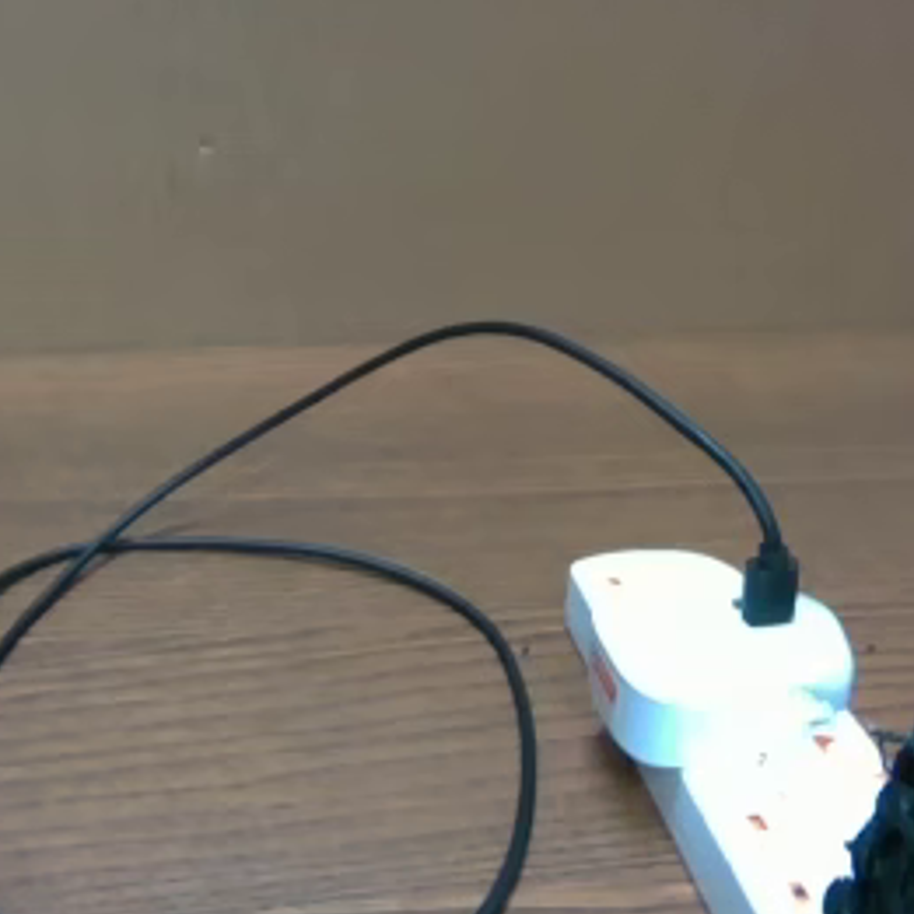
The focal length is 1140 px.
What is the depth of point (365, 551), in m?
0.456
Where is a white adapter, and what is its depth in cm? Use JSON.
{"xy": [726, 691], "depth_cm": 30.6}
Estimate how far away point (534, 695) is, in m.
0.380
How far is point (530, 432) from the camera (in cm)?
54.7
